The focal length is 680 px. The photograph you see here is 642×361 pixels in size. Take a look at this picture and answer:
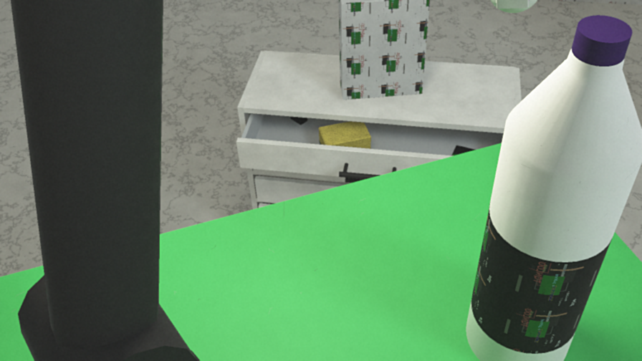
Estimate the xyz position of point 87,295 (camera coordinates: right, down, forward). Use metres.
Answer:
(-0.139, 0.069, 0.405)

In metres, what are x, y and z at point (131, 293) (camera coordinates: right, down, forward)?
(-0.117, 0.069, 0.418)

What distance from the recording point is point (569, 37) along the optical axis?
235.9 cm

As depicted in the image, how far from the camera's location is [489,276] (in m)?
0.522

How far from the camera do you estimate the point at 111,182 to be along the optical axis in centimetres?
36.0

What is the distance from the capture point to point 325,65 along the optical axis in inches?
58.87

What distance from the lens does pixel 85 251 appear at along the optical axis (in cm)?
38.4

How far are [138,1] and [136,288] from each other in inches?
7.29

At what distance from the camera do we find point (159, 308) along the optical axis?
48.2cm

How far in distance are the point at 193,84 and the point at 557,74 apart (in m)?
1.921

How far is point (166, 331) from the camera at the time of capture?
0.459 m

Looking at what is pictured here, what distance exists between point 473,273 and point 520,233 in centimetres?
19.8

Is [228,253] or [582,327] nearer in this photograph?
[582,327]

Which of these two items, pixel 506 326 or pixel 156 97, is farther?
pixel 506 326

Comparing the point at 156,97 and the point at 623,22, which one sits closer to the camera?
the point at 156,97

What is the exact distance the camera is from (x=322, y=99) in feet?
4.617

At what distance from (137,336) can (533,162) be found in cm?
27.6
